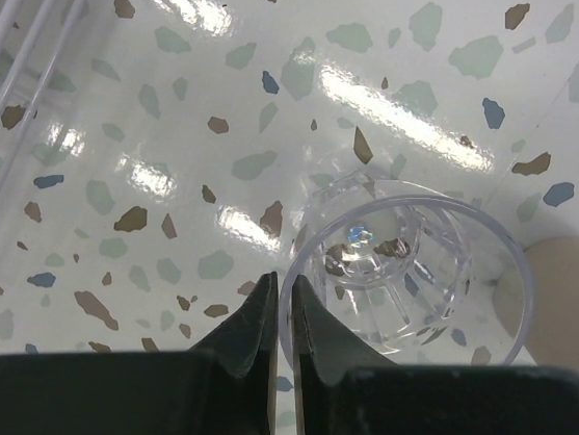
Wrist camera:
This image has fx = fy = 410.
<question>Could you estimate how far the surface at (553,186) is from the camera? (in inches)</question>
<answer>The depth is 8.3 inches.</answer>
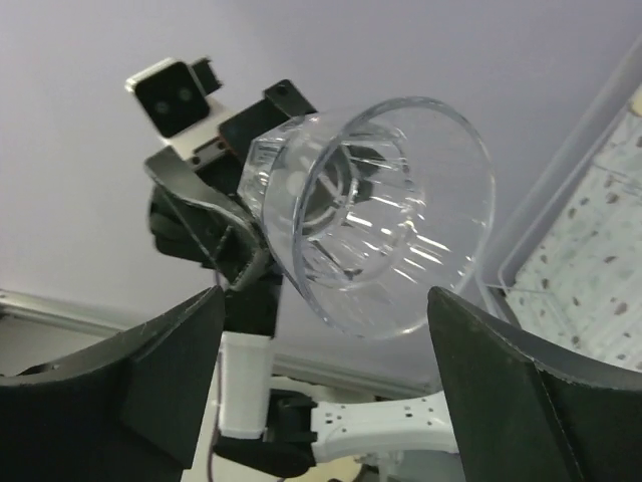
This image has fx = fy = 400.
<question>Could you estimate how far the surface at (104,189) is from the camera? (in inches)</question>
<answer>The depth is 25.9 inches.</answer>
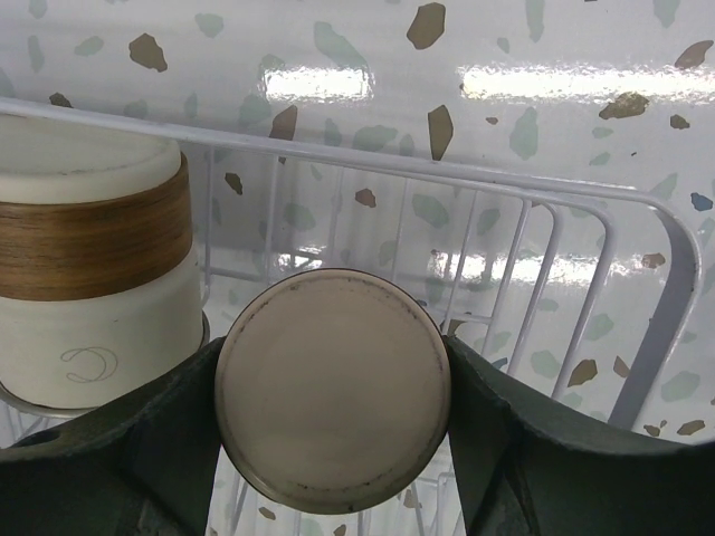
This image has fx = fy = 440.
<question>Could you estimate how far the surface at (506,46) is from the camera? (in inches)</question>
<answer>The depth is 7.2 inches.</answer>
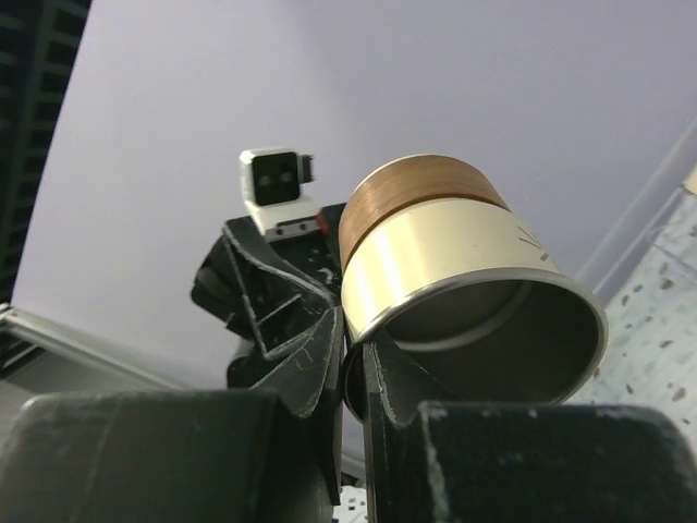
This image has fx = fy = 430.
<question>Could you estimate how far the surface at (137,336) is from the camera? (in inches)</question>
<answer>The depth is 30.4 inches.</answer>
